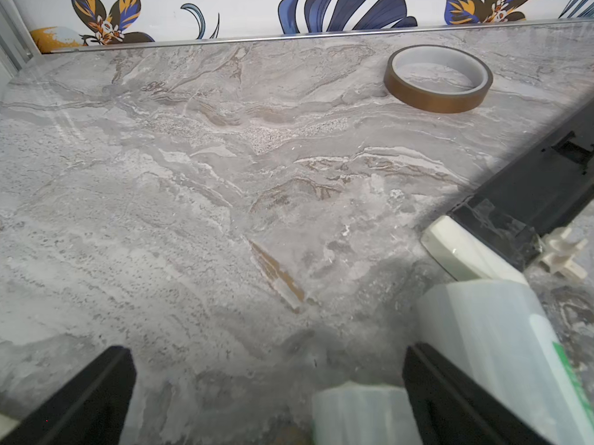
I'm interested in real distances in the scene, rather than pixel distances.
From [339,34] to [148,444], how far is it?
1.400ft

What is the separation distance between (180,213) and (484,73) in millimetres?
298

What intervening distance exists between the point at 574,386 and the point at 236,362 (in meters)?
0.128

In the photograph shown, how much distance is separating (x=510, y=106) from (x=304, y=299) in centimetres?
26.6

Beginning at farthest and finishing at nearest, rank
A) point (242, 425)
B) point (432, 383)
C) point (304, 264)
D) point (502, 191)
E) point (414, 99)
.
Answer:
point (414, 99), point (502, 191), point (304, 264), point (242, 425), point (432, 383)

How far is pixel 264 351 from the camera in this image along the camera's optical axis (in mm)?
156

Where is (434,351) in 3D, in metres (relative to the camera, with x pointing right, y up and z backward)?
(0.039, -0.035, -0.095)

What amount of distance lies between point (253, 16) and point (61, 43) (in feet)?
0.889

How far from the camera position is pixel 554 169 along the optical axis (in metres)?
0.220

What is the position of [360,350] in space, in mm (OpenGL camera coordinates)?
(31, -60, -160)

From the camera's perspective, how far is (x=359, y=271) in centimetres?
18.4

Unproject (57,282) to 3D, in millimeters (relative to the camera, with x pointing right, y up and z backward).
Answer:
(-146, -34, -171)

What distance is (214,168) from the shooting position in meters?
0.230

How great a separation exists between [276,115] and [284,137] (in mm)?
32

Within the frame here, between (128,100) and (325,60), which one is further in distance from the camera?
(325,60)

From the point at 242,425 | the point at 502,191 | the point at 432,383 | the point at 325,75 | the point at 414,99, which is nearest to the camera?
the point at 432,383

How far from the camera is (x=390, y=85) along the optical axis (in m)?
0.293

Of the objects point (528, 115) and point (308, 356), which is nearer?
point (308, 356)

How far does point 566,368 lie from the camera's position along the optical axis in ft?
0.366

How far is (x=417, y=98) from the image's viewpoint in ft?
0.905

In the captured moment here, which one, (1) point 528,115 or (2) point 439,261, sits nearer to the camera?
(2) point 439,261

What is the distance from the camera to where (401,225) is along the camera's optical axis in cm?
20.4

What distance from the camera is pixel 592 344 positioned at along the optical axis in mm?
167
